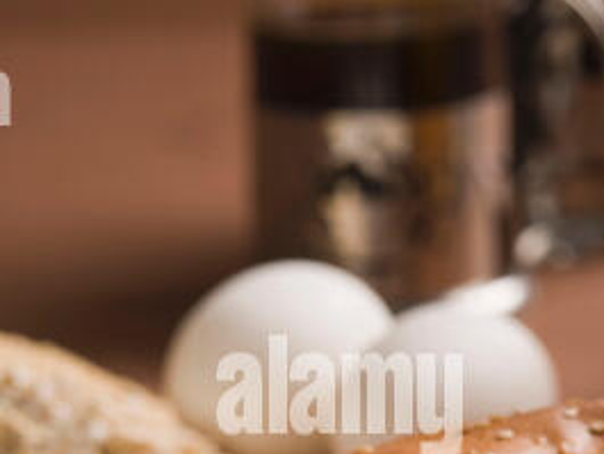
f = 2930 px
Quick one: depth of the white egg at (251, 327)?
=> I'd say 0.571 metres.
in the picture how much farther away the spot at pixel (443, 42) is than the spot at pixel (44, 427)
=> by 0.084 metres
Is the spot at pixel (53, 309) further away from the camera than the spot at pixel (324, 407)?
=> yes
